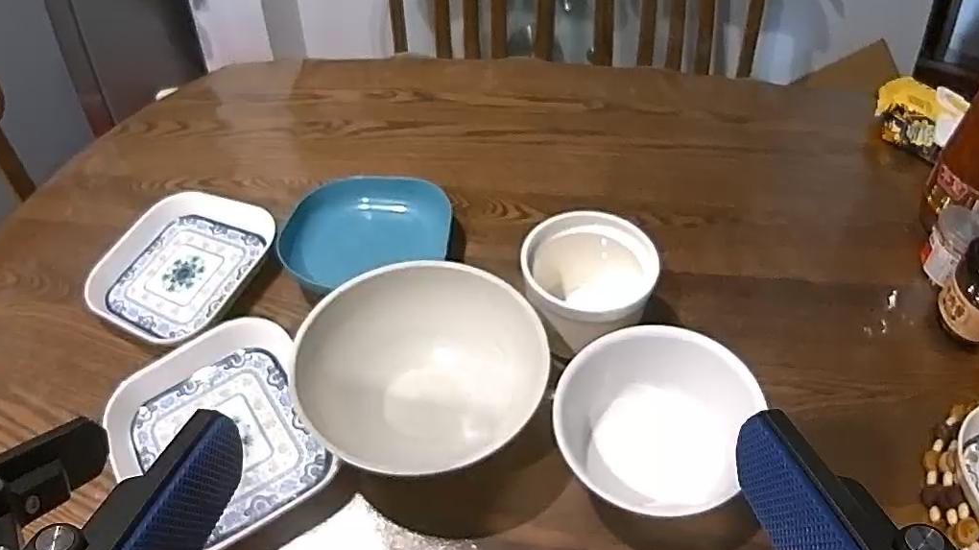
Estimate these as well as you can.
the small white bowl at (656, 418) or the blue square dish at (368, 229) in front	small white bowl
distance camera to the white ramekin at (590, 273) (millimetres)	370
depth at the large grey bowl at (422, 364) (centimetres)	35.4
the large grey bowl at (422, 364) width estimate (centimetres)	13.7
